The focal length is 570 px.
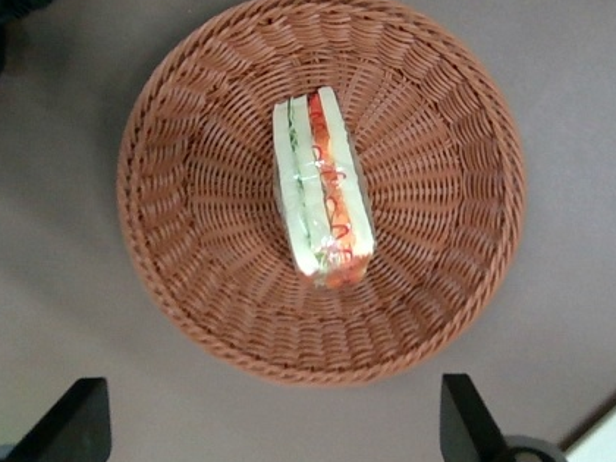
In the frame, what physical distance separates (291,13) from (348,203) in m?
0.137

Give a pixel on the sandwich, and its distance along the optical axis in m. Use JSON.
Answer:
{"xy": [320, 188], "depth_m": 0.363}

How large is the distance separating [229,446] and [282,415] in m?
0.059

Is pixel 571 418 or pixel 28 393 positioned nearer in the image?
pixel 571 418

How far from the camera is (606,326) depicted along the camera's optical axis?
477mm

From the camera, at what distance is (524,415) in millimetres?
507

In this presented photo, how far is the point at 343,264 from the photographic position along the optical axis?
1.143 ft

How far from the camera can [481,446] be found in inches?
4.64

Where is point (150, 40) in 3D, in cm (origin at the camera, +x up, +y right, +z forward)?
(14.7, -12.1, 43.9)

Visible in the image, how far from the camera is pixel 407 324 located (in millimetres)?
454

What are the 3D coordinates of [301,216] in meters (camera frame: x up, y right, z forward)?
(0.010, -0.004, 0.359)

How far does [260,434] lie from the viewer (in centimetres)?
53.3

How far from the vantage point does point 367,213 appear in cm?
35.9

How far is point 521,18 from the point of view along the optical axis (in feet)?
1.351

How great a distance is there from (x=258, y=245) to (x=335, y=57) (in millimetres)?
158

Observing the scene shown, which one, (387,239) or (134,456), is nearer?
(387,239)

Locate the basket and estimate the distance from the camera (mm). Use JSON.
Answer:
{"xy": [449, 144], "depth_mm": 431}

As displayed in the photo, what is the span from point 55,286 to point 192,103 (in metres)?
0.210

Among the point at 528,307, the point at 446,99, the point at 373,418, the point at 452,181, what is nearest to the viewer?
the point at 446,99
